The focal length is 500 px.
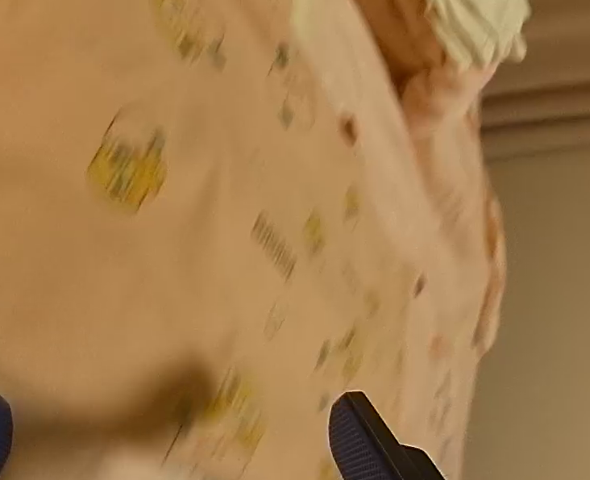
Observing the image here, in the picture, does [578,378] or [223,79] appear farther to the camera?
[578,378]

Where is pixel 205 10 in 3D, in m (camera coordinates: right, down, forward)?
(-0.032, -0.093, 0.184)

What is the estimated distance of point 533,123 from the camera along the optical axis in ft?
5.112

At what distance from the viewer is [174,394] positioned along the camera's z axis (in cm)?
14.1

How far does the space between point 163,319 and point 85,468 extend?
0.164ft

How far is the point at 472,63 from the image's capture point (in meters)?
0.406

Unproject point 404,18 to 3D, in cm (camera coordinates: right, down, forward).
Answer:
(10.8, -19.8, 41.7)

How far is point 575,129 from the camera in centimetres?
152.2

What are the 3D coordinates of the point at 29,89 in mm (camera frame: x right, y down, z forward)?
(-64, -39, 107)

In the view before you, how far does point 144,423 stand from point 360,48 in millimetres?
347

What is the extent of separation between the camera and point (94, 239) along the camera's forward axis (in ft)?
0.395

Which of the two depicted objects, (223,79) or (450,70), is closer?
(223,79)

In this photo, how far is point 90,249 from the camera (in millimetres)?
119

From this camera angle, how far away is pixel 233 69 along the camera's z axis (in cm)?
19.8

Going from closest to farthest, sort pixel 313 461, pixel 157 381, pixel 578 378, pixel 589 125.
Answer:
1. pixel 157 381
2. pixel 313 461
3. pixel 578 378
4. pixel 589 125

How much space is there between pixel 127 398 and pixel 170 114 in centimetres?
9.0

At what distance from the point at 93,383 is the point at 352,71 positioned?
0.334 metres

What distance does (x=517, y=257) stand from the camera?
148.9cm

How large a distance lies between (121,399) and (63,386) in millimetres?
21

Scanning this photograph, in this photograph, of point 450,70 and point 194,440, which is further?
point 450,70

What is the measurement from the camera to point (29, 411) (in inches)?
3.71

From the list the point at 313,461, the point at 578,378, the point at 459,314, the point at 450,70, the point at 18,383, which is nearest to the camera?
the point at 18,383

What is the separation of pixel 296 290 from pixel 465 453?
1.224m
